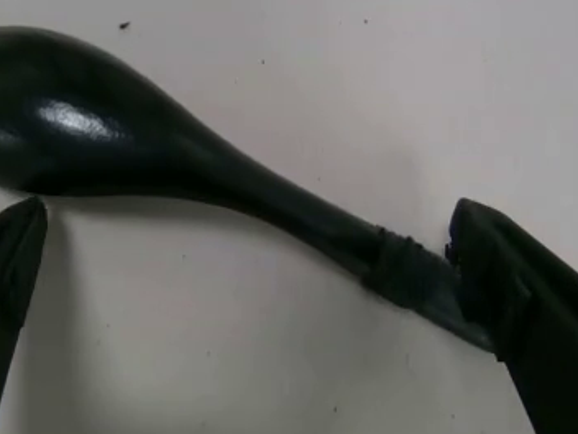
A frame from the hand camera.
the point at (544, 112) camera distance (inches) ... 7.8
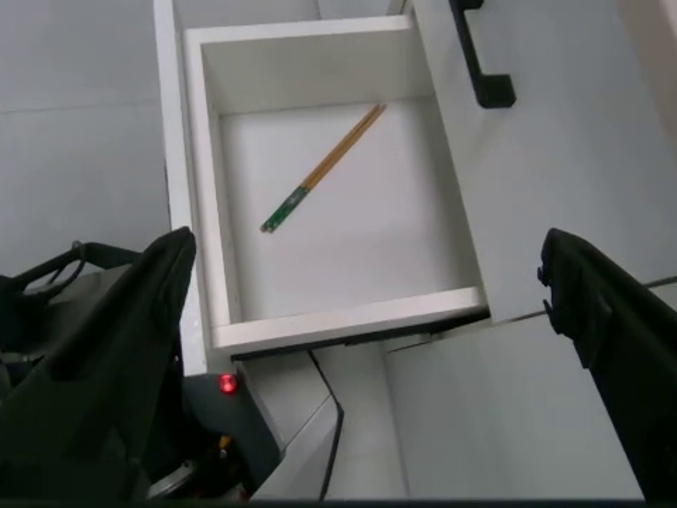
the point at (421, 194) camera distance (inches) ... 23.5
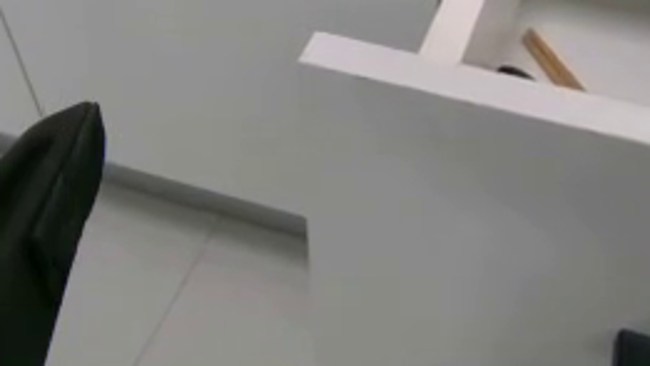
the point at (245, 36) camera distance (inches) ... 24.6
